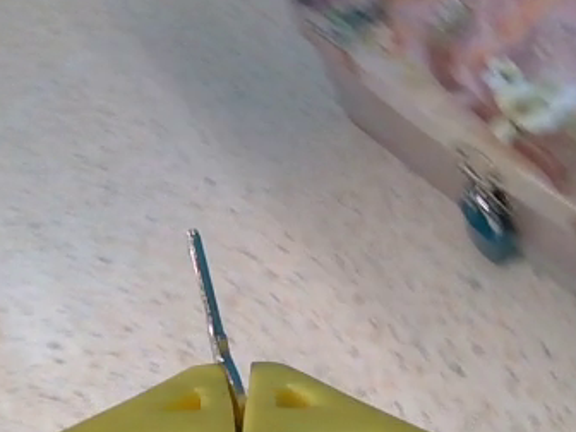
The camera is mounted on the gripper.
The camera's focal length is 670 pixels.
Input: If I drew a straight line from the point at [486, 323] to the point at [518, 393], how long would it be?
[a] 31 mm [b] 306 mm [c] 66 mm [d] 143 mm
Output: a
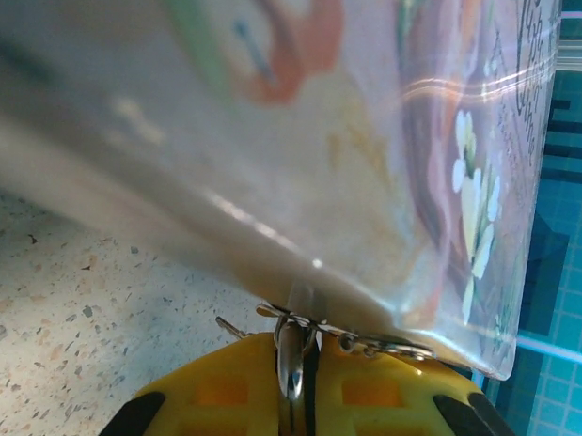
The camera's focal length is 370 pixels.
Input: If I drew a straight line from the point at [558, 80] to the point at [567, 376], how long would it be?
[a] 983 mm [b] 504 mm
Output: b
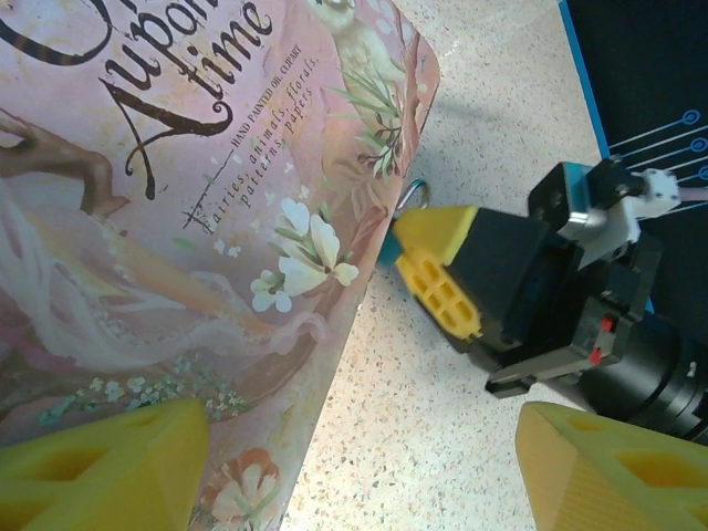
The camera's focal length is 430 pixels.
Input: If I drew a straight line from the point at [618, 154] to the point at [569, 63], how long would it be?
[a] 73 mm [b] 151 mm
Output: b
